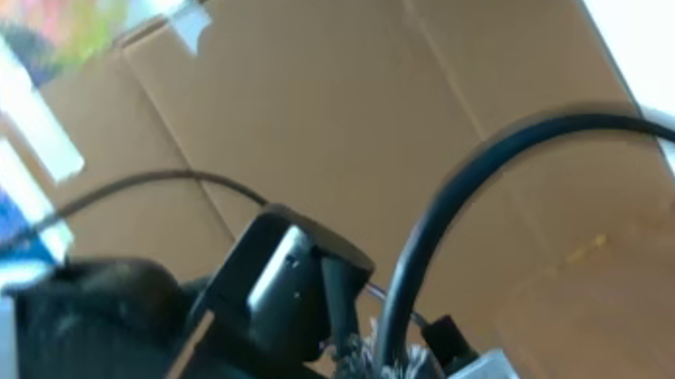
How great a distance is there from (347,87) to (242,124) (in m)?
0.157

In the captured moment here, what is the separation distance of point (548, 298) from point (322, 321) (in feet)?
1.994

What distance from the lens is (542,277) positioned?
0.910 m

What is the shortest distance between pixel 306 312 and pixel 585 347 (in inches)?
18.91

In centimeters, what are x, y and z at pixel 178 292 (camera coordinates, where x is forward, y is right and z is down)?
(34.6, -8.5, 5.6)

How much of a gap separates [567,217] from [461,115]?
0.221 m

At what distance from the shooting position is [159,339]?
0.994ft

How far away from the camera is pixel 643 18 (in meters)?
0.777

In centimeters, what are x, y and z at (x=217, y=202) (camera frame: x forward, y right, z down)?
(91.0, -17.0, 1.7)

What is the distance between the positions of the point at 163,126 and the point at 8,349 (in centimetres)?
63.1

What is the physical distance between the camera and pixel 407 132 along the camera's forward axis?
0.901 m

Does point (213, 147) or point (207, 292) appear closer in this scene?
point (207, 292)

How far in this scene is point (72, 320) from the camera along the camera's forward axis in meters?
0.298

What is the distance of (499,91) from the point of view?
897 millimetres

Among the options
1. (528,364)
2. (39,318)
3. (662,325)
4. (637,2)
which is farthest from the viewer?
(637,2)

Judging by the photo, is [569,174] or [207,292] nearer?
[207,292]

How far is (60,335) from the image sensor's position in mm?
298

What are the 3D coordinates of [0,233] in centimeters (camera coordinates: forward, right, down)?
(91.5, -47.5, 6.1)

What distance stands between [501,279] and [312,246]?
0.671m

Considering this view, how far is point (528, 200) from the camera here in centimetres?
91.1

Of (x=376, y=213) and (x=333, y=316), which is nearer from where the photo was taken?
(x=333, y=316)

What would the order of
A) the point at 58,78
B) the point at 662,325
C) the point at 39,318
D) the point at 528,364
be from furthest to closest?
the point at 58,78, the point at 528,364, the point at 662,325, the point at 39,318

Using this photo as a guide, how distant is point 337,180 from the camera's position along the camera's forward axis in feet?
2.976
